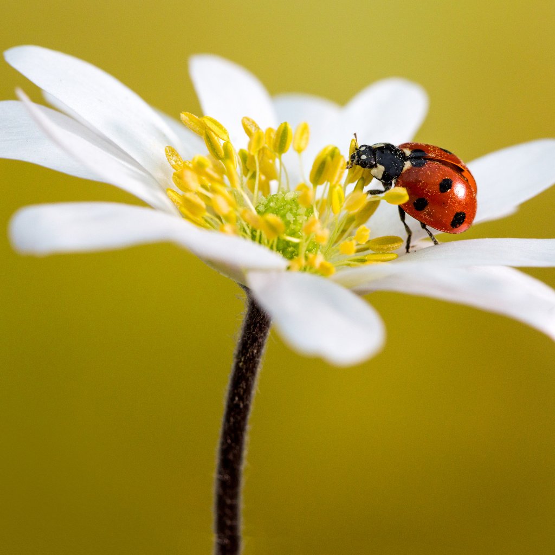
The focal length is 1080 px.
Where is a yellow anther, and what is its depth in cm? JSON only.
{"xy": [320, 166], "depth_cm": 6.6}
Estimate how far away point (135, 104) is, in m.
0.068
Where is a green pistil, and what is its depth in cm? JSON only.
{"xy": [288, 218], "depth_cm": 6.5}
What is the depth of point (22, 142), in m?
0.061
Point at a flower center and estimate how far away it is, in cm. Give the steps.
Pixel: (278, 200)
Edges: (165, 150), (401, 244)
Size in the image = √((401 − 165)² + (244 − 150)²) = 254 px
True size ≈ 1.5 cm
Distance from the camera = focal length × true size ÷ size in the image = 1080 × 1.5 ÷ 254 = 6.4 cm
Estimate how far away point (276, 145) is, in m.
0.067
